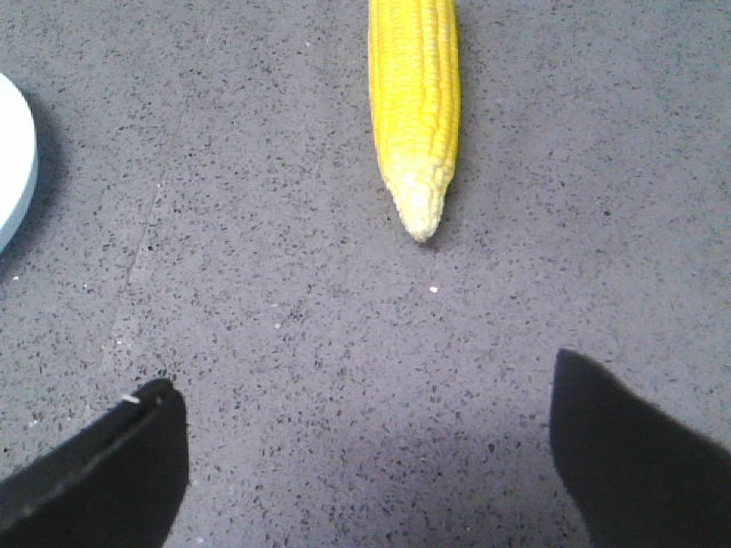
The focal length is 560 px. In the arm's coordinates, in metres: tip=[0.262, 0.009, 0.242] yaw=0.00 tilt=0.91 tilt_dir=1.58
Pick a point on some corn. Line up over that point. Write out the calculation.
Corn: pixel (412, 33)
Spot straight below the gripper: (381, 509)
Error right in the picture ≈ 0.022 m
Error up in the picture ≈ 0.220 m
Picture right, in the arm's axes = (cos(yaw), sin(yaw)) = (cos(0.00), sin(0.00)) = (1.000, 0.000)
Picture up, in the arm's axes = (-sin(yaw), cos(yaw)) = (0.000, 1.000)
Move = error right × picture right + error up × picture up = 0.022 × (1.000, 0.000) + 0.220 × (0.000, 1.000) = (0.022, 0.220) m
New position = tip + move = (0.262, 0.009) + (0.022, 0.220) = (0.284, 0.229) m
Length of the move = √(0.022² + 0.220²) = 0.221 m
Lined up before moving (within 0.02 m)? 0.221 ≥ 0.02, so no
